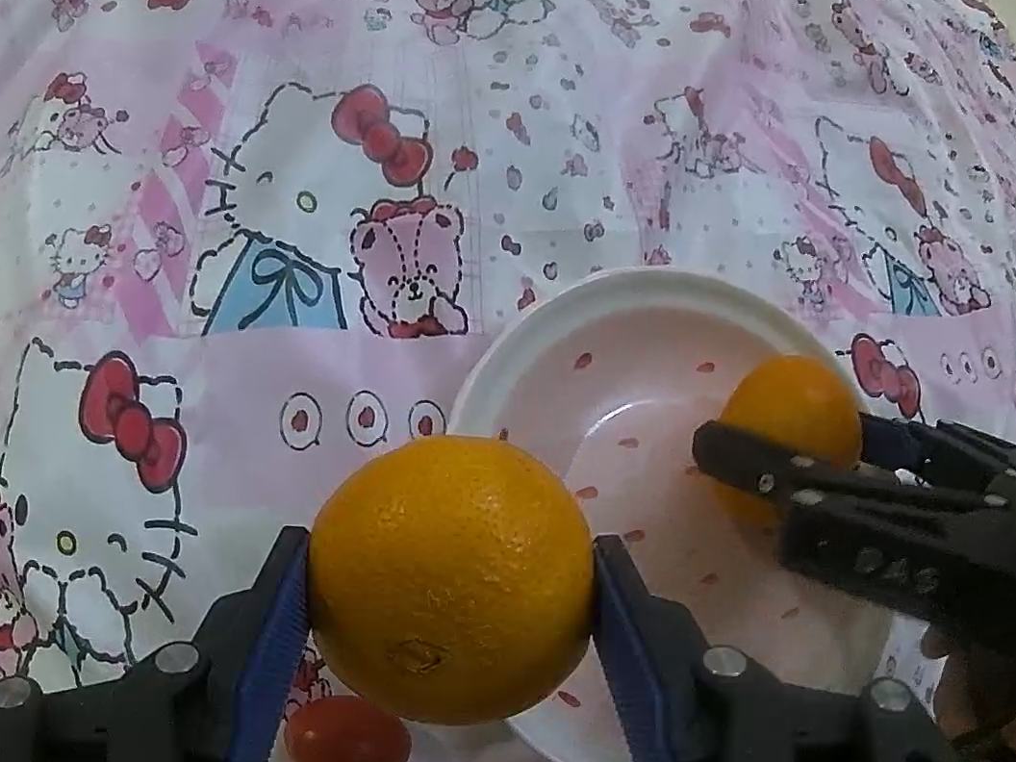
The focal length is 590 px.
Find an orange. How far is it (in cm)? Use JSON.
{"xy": [453, 561], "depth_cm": 9.6}
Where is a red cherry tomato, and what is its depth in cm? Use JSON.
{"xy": [341, 739], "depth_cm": 15.2}
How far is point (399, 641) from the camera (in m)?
0.097
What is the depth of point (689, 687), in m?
0.071
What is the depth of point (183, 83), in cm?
23.5
